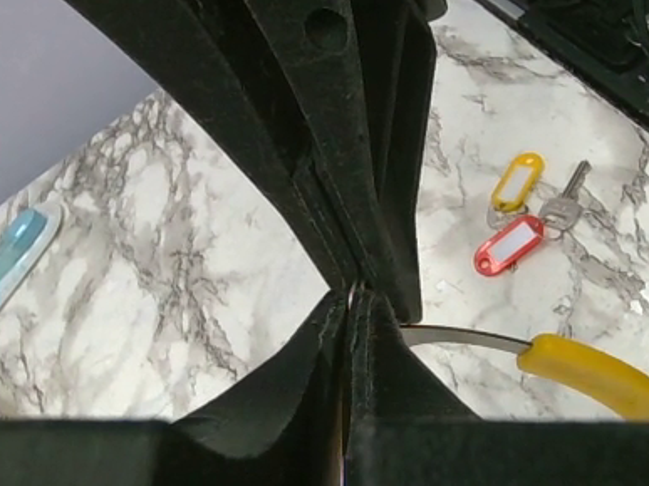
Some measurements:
Where should a robot be, right or left of the curved yellow plastic segment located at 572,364, to pull it away from the side edge of the picture it's nearest?
Answer:
left
Moving straight from the camera at a steady speed, which of the small silver key located at 562,210 or the curved yellow plastic segment would be reached later?
Answer:
the small silver key
Reading the image from its top edge downward, does the small silver key located at 562,210 come before the curved yellow plastic segment?
Answer:
yes
